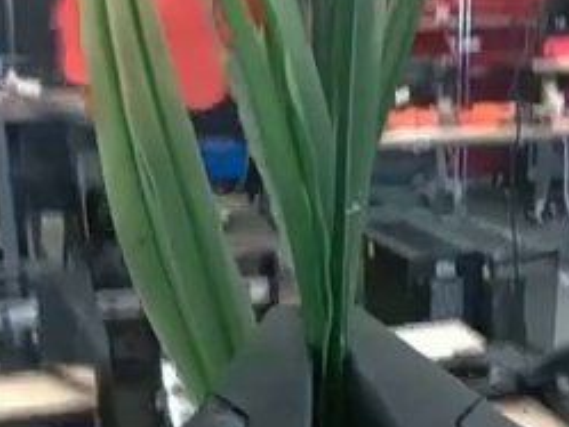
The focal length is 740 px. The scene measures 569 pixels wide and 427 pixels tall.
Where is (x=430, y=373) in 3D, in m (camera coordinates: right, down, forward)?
(0.016, 0.018, 0.083)

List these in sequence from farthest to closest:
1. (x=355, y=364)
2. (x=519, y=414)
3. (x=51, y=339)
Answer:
(x=519, y=414) → (x=51, y=339) → (x=355, y=364)

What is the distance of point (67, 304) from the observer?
39.5 centimetres

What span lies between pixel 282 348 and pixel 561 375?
25.97 inches

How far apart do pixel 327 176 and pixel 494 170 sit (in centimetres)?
415.1

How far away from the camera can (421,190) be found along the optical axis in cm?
391.6

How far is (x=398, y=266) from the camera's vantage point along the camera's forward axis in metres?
2.311

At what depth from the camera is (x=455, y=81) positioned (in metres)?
3.705

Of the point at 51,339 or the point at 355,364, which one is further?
the point at 51,339

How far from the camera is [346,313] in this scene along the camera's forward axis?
10.2cm

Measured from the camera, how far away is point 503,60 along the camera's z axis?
158.83 inches

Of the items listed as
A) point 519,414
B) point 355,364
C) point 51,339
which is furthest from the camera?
point 519,414

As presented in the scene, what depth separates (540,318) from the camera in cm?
231.2

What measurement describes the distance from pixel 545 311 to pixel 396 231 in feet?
1.769

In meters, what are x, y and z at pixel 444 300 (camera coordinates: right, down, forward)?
(0.477, 0.261, 2.247)

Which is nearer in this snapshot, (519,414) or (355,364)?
(355,364)

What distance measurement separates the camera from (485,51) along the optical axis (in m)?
4.027

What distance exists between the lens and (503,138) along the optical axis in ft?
10.558

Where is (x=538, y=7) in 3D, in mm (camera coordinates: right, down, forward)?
(1382, -1127, 4082)

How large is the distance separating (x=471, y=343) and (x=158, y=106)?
71.3 centimetres

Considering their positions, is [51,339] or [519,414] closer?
[51,339]

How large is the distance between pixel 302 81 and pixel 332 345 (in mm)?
35

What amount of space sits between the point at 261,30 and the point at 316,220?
0.027m
